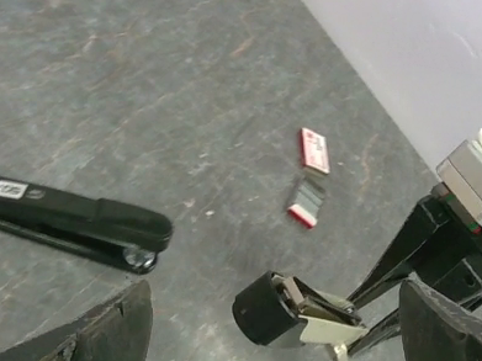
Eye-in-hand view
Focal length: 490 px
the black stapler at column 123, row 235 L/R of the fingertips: Left.
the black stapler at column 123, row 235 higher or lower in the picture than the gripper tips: Higher.
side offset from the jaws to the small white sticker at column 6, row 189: 8.0 inches left.
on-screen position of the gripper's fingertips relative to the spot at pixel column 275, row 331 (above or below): Above.
